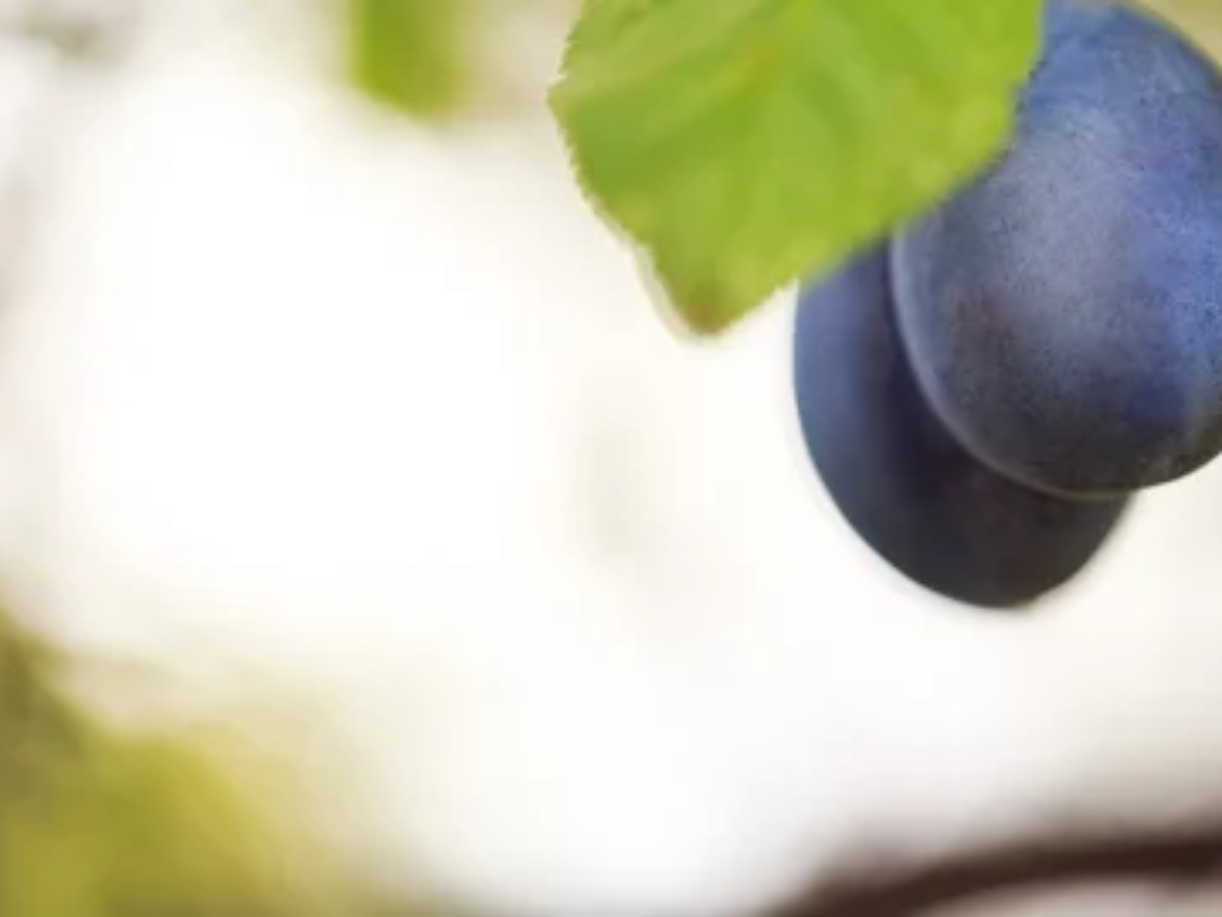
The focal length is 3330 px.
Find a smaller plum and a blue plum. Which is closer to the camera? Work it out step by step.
Smaller plum: at (921, 460), depth ~ 33.2 cm
Blue plum: at (1104, 263), depth ~ 29.2 cm
Compare the depths: 29.2 < 33.2
Closer: blue plum
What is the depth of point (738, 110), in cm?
22.9
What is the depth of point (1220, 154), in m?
0.301
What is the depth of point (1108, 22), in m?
0.306
